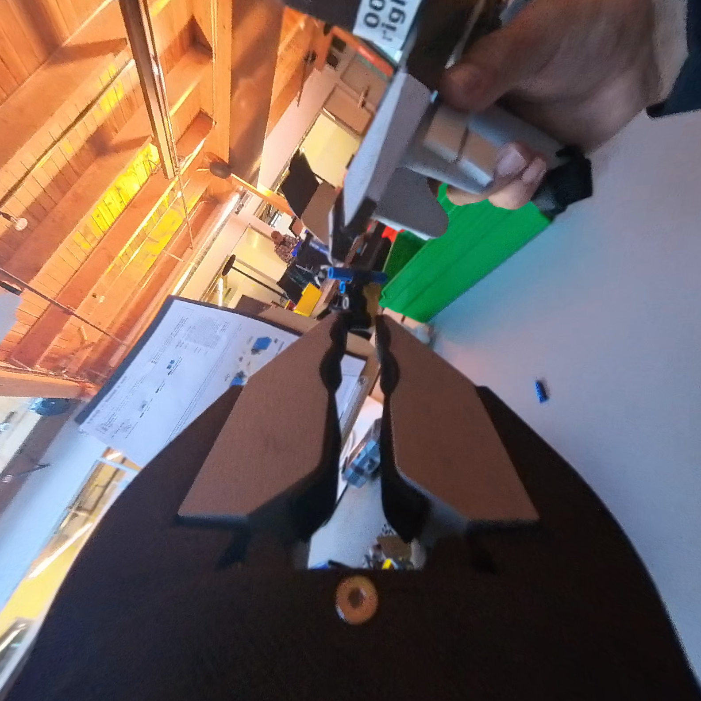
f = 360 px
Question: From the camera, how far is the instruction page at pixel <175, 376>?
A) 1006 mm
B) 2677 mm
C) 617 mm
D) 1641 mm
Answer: C

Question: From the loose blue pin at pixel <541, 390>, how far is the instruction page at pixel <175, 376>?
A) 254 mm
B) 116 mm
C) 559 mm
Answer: C

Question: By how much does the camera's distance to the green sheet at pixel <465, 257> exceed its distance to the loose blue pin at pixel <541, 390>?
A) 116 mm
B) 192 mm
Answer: B

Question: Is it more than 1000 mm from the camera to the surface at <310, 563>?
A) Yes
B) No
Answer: B

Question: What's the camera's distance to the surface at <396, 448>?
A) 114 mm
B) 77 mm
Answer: B

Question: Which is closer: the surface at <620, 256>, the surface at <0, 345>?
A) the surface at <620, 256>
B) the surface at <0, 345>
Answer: A

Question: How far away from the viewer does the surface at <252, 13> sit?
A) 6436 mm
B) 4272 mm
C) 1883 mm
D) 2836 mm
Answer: B

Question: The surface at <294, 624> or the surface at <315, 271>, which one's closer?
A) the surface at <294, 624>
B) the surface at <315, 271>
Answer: A

